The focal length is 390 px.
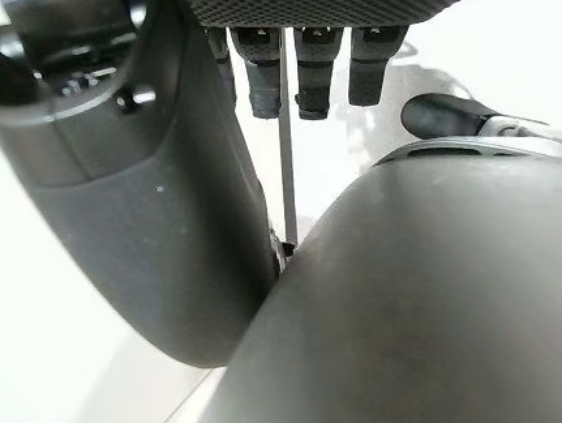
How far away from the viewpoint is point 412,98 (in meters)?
0.58

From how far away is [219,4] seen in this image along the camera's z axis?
0.07 m

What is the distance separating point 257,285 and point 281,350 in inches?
0.62

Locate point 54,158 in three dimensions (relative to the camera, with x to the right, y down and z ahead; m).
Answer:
(-0.028, -0.007, 0.049)

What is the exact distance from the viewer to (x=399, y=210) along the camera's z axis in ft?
0.32

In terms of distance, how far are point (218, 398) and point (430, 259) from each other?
0.152 ft

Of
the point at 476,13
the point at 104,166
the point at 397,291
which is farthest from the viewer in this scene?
the point at 476,13

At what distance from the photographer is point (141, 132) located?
48mm

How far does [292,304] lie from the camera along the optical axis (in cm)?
8.0

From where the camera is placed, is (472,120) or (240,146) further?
(472,120)

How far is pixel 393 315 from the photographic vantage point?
0.219ft

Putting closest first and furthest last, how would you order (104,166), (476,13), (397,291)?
(104,166) → (397,291) → (476,13)

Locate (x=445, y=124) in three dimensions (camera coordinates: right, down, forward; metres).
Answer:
(0.232, -0.124, 0.558)

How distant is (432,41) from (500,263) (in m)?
0.56

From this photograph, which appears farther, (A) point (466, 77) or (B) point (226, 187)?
(A) point (466, 77)

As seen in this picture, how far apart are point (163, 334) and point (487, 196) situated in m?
0.08

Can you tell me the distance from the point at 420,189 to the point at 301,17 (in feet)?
0.17

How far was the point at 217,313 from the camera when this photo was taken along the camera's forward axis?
0.08 metres

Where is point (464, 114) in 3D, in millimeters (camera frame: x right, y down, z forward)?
(255, -136, 546)

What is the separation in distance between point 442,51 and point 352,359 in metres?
0.59

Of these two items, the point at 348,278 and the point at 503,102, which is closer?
the point at 348,278

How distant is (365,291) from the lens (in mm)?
74

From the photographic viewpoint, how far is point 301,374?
63 millimetres
